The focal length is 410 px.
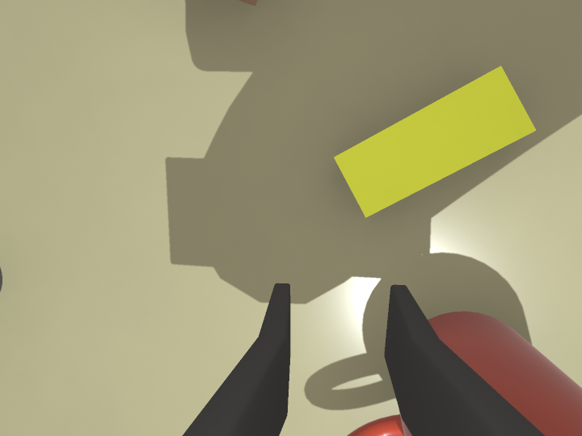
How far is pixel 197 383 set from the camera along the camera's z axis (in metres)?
0.214

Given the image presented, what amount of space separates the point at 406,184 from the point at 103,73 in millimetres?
163

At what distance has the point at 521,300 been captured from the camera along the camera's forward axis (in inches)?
7.35

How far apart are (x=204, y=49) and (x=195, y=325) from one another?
0.140 m

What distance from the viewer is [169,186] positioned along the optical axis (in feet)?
0.689

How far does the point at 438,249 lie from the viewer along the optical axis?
0.191m

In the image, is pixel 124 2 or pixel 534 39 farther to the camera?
pixel 124 2

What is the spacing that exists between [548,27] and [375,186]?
4.07 inches

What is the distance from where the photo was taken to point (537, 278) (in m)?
0.185

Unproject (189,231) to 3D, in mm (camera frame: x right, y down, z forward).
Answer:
(-52, 7, 210)

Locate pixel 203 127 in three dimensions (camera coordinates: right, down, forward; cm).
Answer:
(-4.4, -4.5, 20.5)

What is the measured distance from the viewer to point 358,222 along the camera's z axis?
0.196 metres

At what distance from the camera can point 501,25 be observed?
18.1 cm

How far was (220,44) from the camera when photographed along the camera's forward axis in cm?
20.1

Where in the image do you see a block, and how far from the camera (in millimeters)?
[435,142], 171 millimeters

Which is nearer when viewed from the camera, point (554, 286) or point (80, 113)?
point (554, 286)

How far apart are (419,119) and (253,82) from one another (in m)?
0.082
